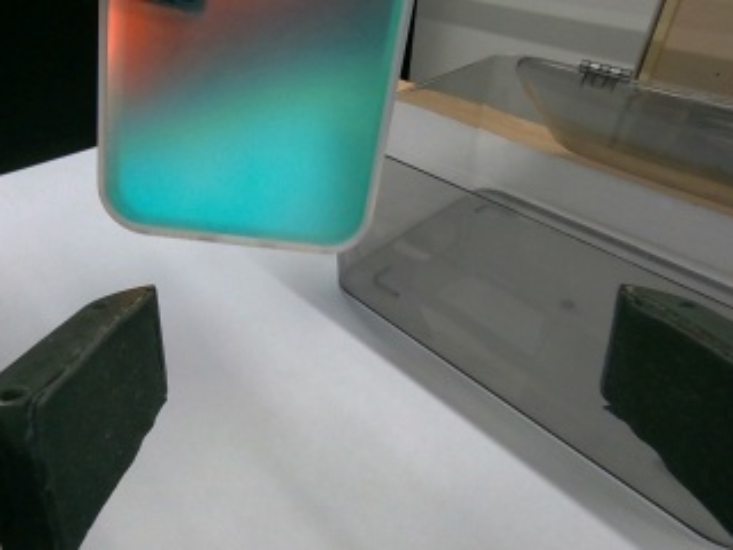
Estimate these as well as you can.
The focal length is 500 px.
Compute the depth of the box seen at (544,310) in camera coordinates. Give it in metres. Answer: Approximately 0.193 m.
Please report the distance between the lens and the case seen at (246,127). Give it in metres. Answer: Approximately 0.123 m.
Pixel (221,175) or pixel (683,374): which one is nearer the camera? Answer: Pixel (683,374).
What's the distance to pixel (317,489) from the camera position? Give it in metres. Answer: Approximately 0.201 m.
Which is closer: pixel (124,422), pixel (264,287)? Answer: Pixel (124,422).
